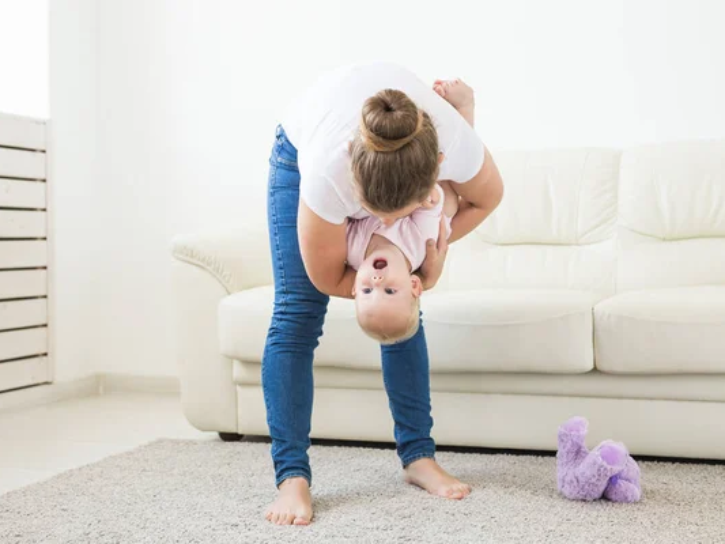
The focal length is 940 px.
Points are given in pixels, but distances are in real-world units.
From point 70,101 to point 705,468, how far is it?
2.57 metres

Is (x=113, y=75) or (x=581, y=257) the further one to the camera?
(x=113, y=75)

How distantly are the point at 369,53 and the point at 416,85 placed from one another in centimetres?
173

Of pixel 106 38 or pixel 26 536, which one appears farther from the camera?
pixel 106 38

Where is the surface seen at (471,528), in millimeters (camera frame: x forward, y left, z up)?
(1710, -199, -468)

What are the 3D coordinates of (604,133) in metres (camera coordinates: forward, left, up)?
(3.11, -0.80, 0.46)

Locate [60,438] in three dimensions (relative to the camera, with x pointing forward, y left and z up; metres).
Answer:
(2.73, 0.88, -0.49)

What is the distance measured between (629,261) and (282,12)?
158cm

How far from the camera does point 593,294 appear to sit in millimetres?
2465

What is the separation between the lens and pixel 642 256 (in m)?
2.74

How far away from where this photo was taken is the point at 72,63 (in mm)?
3528

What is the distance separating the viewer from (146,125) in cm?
361

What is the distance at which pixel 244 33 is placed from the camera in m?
3.50

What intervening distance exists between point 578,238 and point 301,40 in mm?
1295

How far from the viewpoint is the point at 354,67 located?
1.70 m

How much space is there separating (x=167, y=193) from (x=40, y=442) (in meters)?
1.21

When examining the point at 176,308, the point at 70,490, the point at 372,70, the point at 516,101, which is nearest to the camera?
the point at 372,70

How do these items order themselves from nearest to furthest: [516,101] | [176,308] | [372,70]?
[372,70] < [176,308] < [516,101]

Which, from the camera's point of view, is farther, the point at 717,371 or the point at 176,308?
the point at 176,308

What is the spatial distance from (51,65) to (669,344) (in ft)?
7.95

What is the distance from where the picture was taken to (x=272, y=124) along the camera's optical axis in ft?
11.4

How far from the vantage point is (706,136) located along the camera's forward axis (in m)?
3.00

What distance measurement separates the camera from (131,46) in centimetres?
362
